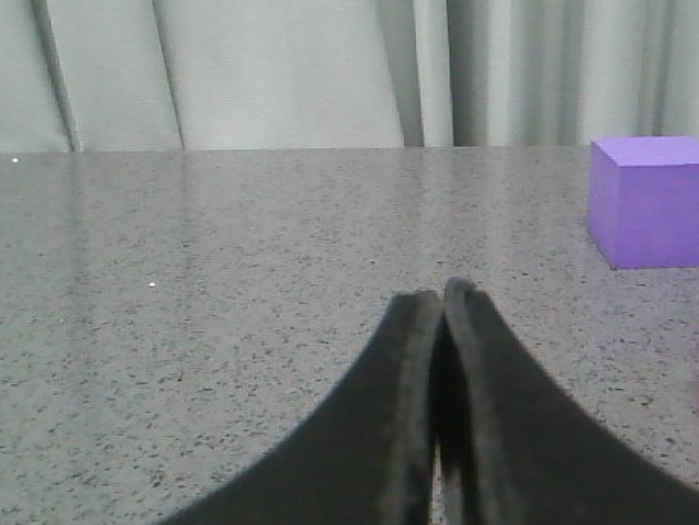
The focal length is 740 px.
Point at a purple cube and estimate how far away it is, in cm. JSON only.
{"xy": [657, 188], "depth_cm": 39.8}
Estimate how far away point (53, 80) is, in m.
0.657
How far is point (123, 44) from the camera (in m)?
0.634
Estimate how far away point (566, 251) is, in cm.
43.5
